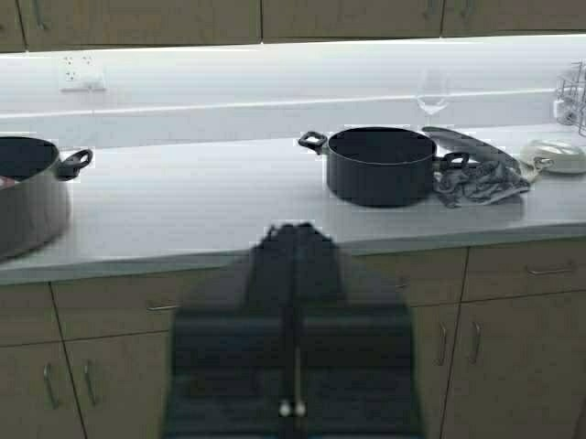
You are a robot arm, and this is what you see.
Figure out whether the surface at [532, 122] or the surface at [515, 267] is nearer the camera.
surface at [515, 267]
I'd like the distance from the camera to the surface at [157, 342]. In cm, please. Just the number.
101.8
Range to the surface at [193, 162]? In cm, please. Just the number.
131.6
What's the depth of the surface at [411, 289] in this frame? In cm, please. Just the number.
105.0
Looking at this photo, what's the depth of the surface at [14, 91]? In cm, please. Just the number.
131.5
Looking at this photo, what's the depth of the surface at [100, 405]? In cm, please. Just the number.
106.8
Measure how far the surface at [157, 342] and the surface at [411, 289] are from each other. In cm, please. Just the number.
45.7
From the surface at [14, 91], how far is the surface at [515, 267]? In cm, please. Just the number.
113.5
